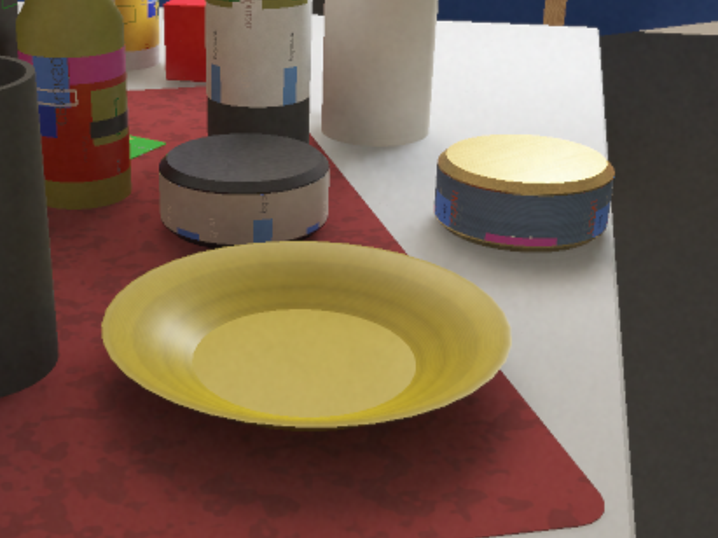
the plate at x=306, y=334 depth from viewpoint - 43.6 cm
depth of the point at x=70, y=165 - 55.3 cm
the point at x=689, y=495/the point at x=372, y=317 closer to camera - The point at x=372, y=317
spatial distance the point at x=70, y=165 to the plate at x=306, y=334 - 19.1 cm
the point at x=530, y=290 camera range - 49.4 cm
the point at x=271, y=6 camera distance - 58.4 cm
measured distance the point at x=689, y=495 to the point at x=14, y=123 - 155.6 cm
